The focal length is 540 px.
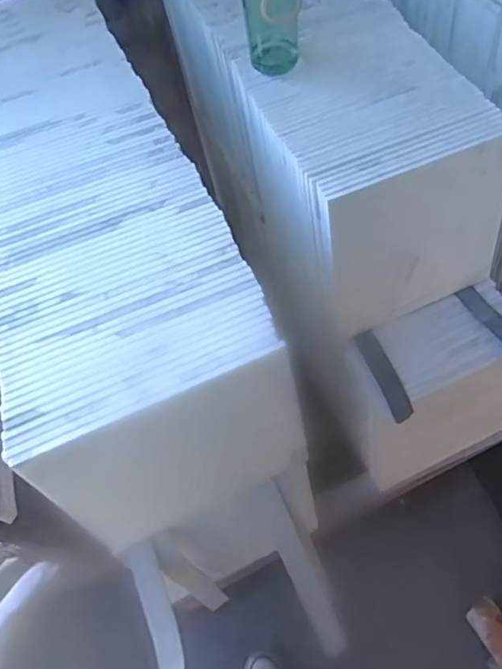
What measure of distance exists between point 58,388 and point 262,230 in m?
0.643

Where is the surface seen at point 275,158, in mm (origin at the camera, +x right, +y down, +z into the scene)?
(37, -270, 820)

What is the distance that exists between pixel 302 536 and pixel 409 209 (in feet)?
1.723

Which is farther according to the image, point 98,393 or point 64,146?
point 64,146

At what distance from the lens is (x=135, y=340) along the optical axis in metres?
0.626

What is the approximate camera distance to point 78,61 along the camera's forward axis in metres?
0.876

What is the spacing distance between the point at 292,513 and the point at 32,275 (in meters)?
0.501

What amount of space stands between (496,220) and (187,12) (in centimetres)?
66.3

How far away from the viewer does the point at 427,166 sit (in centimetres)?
71.0

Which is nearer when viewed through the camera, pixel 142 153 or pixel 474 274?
pixel 142 153

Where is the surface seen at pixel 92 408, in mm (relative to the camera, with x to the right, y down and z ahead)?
(-169, 78, 594)

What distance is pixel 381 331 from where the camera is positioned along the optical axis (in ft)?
3.036

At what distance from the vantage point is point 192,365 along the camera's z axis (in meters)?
0.603

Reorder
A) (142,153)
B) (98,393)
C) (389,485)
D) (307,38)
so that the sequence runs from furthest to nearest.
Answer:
(389,485), (307,38), (142,153), (98,393)

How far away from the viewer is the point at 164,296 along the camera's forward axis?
2.116 ft

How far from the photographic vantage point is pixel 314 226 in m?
0.778

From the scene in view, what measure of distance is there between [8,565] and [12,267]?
33.9 cm

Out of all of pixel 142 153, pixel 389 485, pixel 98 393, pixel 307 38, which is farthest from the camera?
pixel 389 485

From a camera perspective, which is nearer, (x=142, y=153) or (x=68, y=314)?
(x=68, y=314)

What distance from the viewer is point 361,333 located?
914 millimetres

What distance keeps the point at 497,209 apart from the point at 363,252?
0.236 metres

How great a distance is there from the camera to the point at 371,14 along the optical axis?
0.871 metres

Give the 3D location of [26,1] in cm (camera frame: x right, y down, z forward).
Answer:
(-42.2, -62.6, 101.2)
